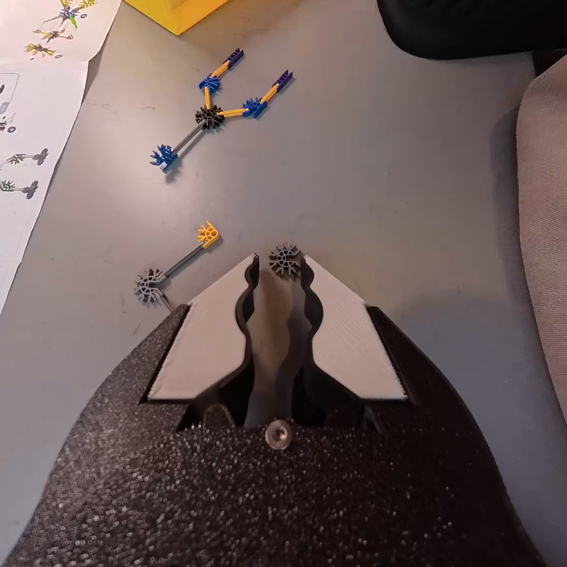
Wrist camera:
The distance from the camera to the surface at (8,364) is 0.147 metres.
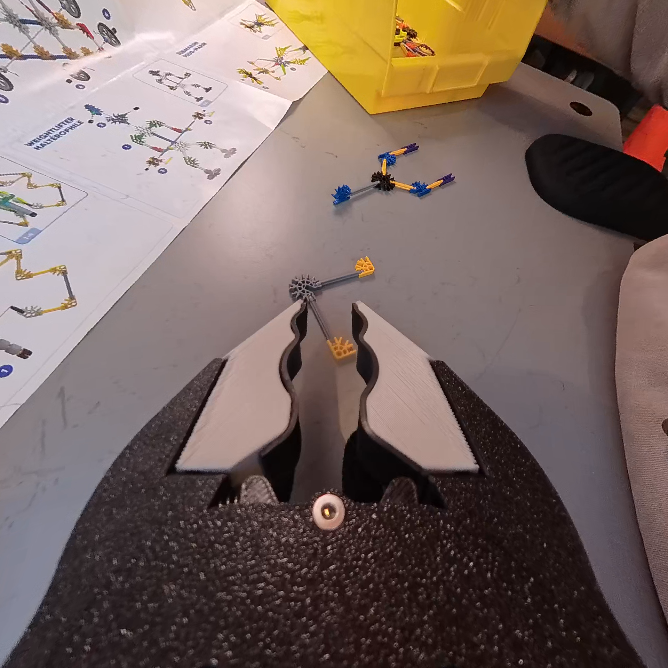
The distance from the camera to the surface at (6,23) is 0.211 metres.
